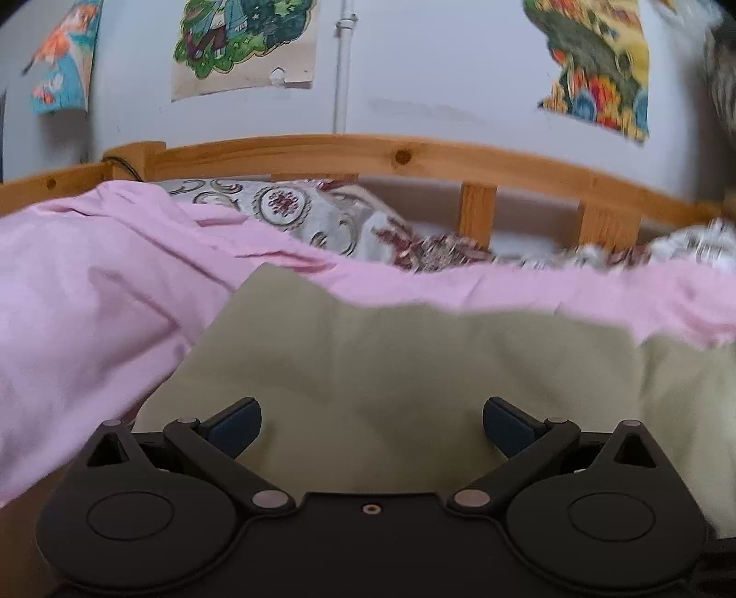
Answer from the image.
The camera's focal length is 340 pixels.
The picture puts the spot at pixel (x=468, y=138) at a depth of 45.5 centimetres.
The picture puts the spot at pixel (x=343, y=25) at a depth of 37.9 centimetres.
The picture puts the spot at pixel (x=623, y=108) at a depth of 39.3 centimetres.
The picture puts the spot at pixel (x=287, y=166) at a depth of 42.4 centimetres.
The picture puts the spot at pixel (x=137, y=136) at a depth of 45.7 centimetres.
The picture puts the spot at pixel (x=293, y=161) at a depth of 42.2 centimetres.
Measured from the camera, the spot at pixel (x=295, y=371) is 21.0 centimetres away.
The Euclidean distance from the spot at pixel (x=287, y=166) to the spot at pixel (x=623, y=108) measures 57.4 centimetres.
